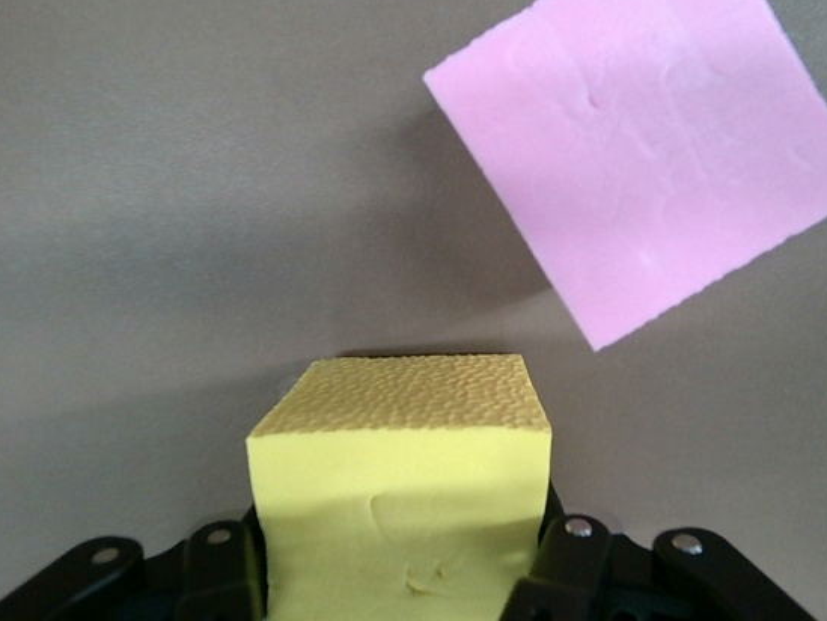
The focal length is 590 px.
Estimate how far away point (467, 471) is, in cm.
11.1
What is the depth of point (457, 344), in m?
0.177
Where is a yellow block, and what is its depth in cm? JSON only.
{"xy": [399, 469], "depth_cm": 11.1}
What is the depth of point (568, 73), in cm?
10.7
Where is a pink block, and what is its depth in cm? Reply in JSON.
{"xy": [648, 124], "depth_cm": 10.7}
